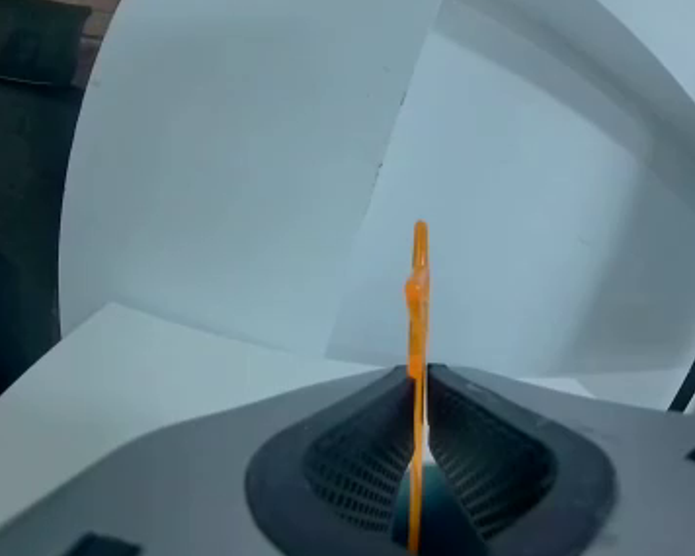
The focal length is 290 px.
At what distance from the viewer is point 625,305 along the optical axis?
65.7cm

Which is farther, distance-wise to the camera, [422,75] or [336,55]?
[422,75]

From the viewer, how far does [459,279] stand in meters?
0.584

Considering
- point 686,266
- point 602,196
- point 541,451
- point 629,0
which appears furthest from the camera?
point 686,266

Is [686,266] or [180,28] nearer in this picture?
[180,28]

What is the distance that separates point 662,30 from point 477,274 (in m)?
0.711

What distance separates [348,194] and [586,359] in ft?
2.896

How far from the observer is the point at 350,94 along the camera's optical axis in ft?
0.971

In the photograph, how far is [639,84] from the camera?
1.253 feet

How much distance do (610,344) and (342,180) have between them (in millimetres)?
962

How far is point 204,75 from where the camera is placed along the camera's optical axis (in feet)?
0.933

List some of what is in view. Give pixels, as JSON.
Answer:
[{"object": "cup", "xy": [436, 512]}, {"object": "stem", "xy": [416, 317]}]

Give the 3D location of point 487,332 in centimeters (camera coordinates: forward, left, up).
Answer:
(63.7, -31.7, -13.7)

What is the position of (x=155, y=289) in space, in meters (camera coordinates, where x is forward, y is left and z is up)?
(0.366, 0.247, -0.021)

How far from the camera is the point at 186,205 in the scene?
1.095 ft

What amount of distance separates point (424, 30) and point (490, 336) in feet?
2.072

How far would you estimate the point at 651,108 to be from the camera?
0.430m

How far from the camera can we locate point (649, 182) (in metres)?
0.524
